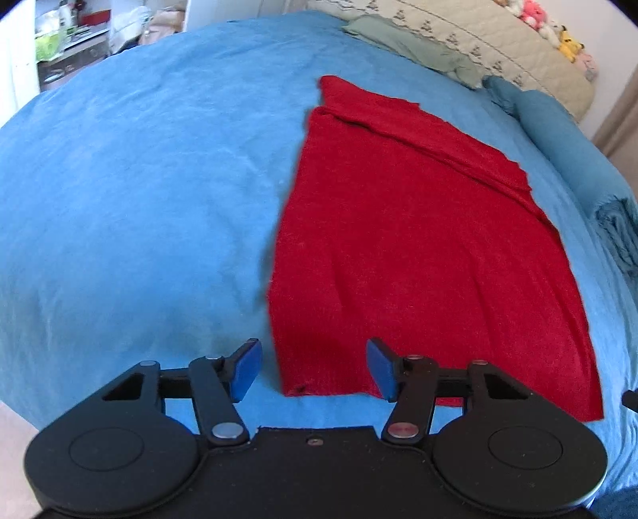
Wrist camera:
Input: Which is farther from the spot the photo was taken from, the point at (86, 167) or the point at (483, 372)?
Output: The point at (86, 167)
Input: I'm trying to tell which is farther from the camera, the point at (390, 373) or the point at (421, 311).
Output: The point at (421, 311)
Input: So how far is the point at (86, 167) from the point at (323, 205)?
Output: 21.7 cm
